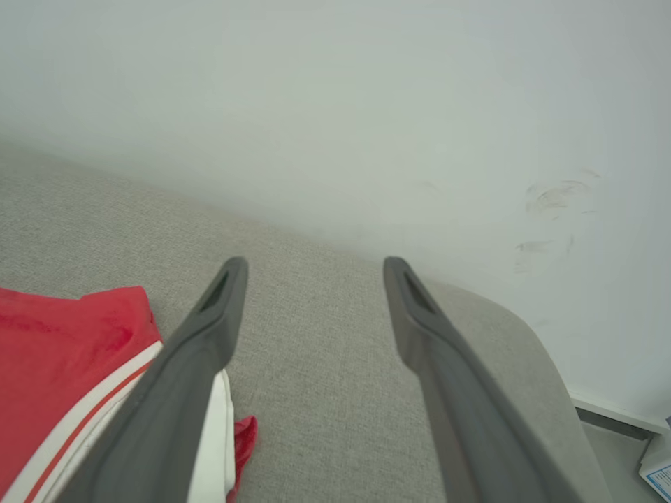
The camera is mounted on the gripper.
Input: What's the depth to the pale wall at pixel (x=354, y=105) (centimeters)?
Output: 52 cm
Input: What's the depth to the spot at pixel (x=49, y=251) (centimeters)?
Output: 30 cm
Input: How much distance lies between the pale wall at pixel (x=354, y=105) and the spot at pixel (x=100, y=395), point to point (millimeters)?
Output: 480 mm
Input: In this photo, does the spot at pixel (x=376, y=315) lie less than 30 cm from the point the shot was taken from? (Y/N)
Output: N
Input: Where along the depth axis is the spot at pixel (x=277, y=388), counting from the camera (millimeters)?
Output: 271 mm
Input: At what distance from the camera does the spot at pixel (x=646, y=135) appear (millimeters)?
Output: 482 mm
